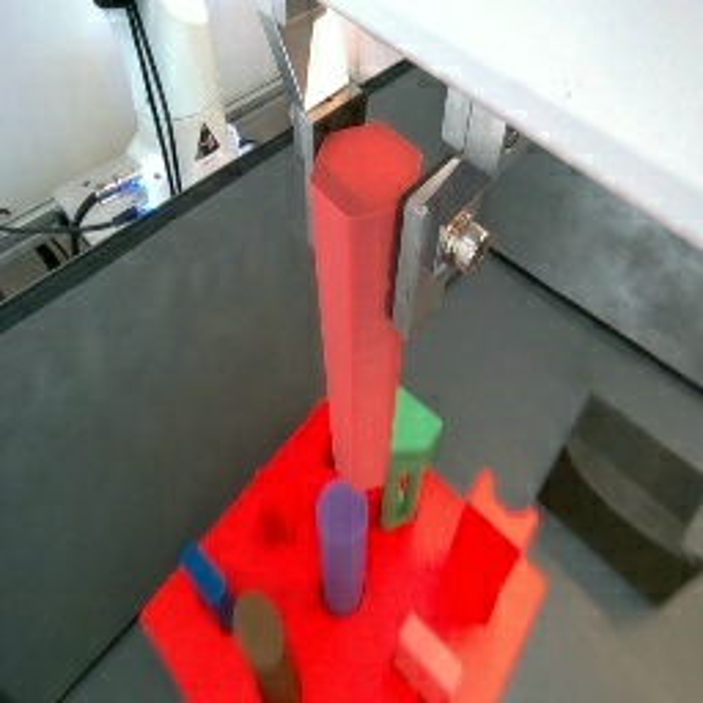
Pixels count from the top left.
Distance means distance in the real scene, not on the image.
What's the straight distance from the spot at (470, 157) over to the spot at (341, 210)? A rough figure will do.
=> about 0.04 metres
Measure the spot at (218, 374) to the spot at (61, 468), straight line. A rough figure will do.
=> about 0.14 metres
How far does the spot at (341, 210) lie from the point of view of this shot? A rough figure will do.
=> about 0.12 metres
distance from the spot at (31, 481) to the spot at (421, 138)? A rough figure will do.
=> about 0.51 metres
